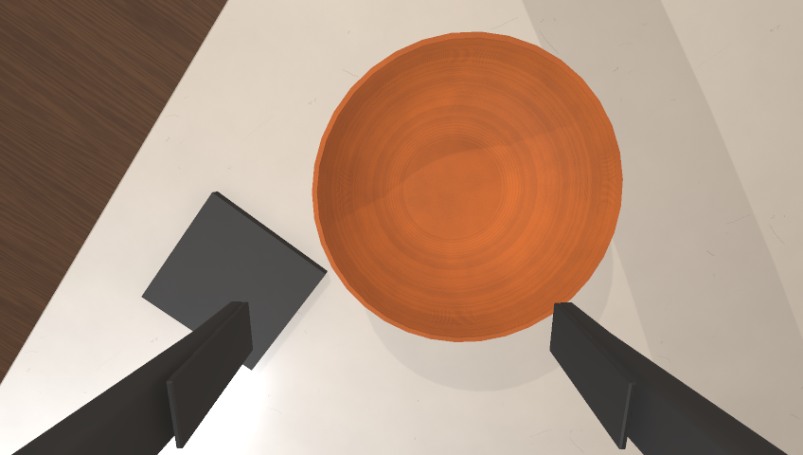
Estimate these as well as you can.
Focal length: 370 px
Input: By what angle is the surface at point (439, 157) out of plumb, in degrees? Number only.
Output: 90
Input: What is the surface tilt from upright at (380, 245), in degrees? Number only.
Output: 44
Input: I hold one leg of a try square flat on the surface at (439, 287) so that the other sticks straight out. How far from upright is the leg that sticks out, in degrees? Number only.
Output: 46
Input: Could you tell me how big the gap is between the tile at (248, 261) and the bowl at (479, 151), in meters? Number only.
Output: 0.044
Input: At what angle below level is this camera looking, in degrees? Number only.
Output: 79
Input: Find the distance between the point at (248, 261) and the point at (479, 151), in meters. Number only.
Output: 0.195
